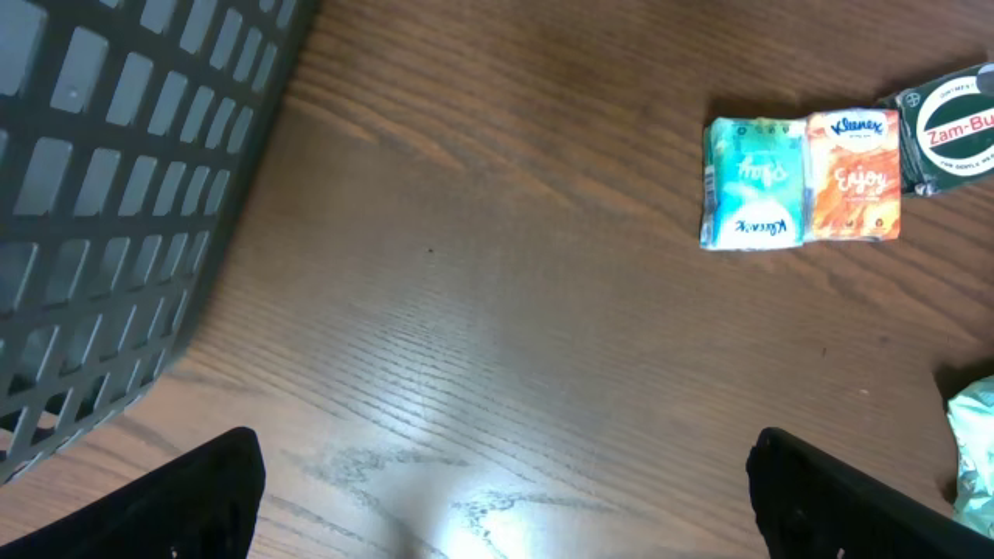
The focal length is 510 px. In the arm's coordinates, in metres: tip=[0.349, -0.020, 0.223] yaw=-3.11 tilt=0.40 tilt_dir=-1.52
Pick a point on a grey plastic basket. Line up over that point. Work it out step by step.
Grey plastic basket: at (143, 79)
Where the gripper would land: (503, 311)
Error right in the image: about -0.133 m
Error up in the image: about 0.101 m
Image right, in the arm's axes = (cos(yaw), sin(yaw)) = (cos(-3.11), sin(-3.11)) = (-1.000, -0.032)
Image up, in the arm's axes = (-sin(yaw), cos(yaw)) = (0.032, -1.000)
Move = error right * image right + error up * image up = -0.133 * (-1.000, -0.032) + 0.101 * (0.032, -1.000) = (0.136, -0.097) m
Goal = tip + move = (0.349, -0.020) + (0.136, -0.097) = (0.485, -0.117) m
Distance to move = sqrt(0.136^2 + (-0.097)^2) = 0.167 m
Lined up before moving (within 0.02 m)? 0.167 >= 0.02, so no
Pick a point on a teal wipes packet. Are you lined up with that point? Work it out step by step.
Teal wipes packet: at (757, 194)
Where the gripper would land: (503, 311)
Error right in the image: about 0.142 m
Error up in the image: about 0.073 m
Image right, in the arm's axes = (cos(yaw), sin(yaw)) = (cos(-3.11), sin(-3.11)) = (-1.000, -0.032)
Image up, in the arm's axes = (-sin(yaw), cos(yaw)) = (0.032, -1.000)
Move = error right * image right + error up * image up = 0.142 * (-1.000, -0.032) + 0.073 * (0.032, -1.000) = (-0.140, -0.078) m
Goal = tip + move = (0.349, -0.020) + (-0.140, -0.078) = (0.209, -0.098) m
Distance to move = sqrt((-0.140)^2 + (-0.078)^2) = 0.160 m
Lined up (within 0.02 m)? 0.160 >= 0.02, so no
